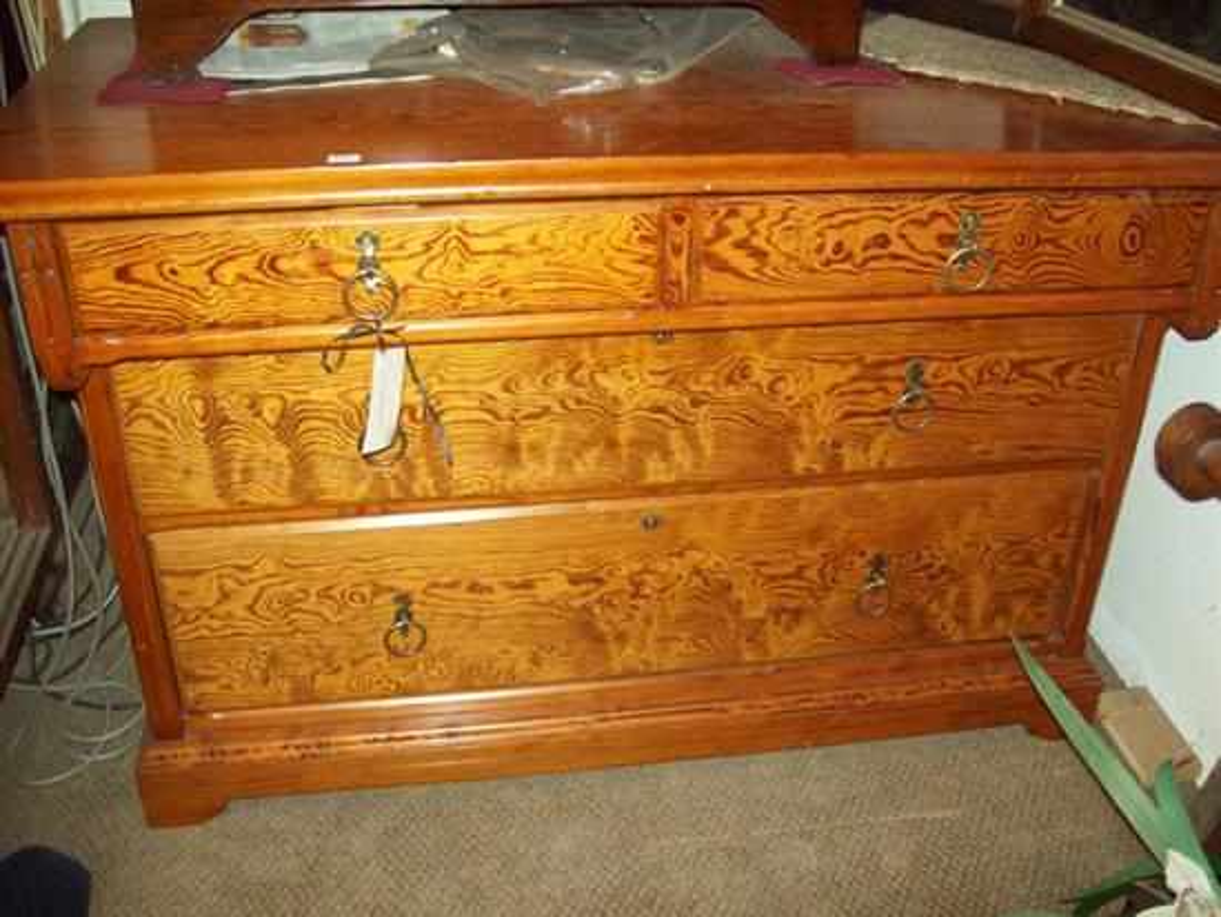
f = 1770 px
Distance from the bottom drawer seen at (611, 585) to the green plant leaf seen at (1100, 758)? Give it in feet. Leave out the unit.
=> 1.9
Is the gap between the camera and the top drawer seen at (331, 254) smaller than 2.6 ft? (yes/no)
=> no
does the base molding sit further than 9.1 ft away from the lens
(yes/no)
=> no
What depth does the camera see the paper price tag at? Give it in feet. Leave out the unit.
=> 5.4
For the log: distance between the paper price tag seen at (385, 400) and the top drawer seen at (331, 254)? Give it in feet. Leave out the unit.
=> 0.5
Can you tell how far the green plant leaf seen at (1100, 758) is from the camera? Give it in feet. Leave out the unit.
=> 4.7
